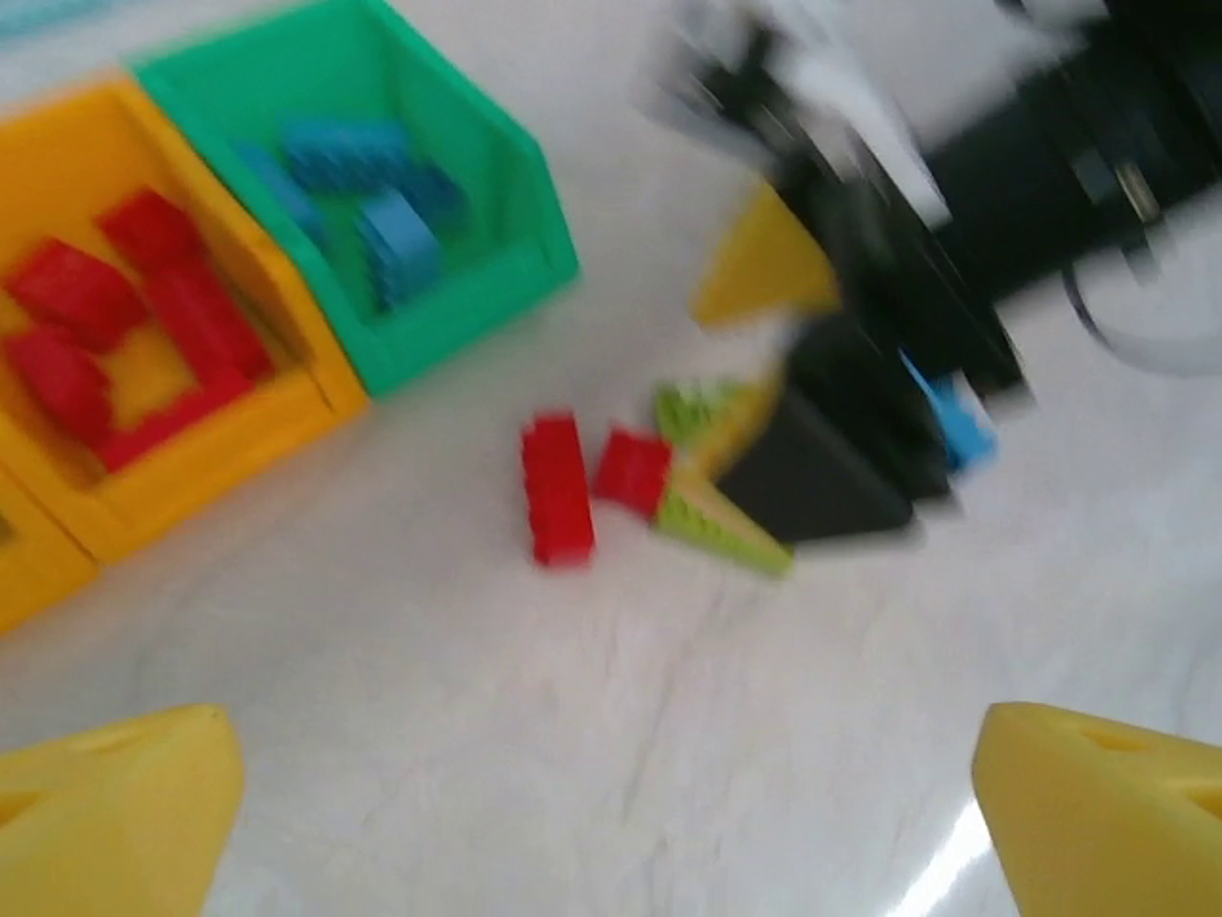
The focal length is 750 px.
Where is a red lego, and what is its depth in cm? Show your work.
Pixel: (558, 495)
Edge pixels: (545, 414), (567, 563)
Apparent size = sqrt((567 - 545)^2 + (563 - 414)^2) = 151 px
True size ≈ 6.6 cm
Distance from the camera = focal length * true size / apparent size = 750 * 6.6 / 151 = 32.8 cm
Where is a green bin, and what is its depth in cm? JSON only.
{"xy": [333, 58], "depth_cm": 37.9}
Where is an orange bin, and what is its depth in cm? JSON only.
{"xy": [79, 153], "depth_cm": 33.1}
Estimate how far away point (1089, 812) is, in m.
0.07
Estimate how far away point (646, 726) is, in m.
0.31
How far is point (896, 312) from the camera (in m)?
0.18
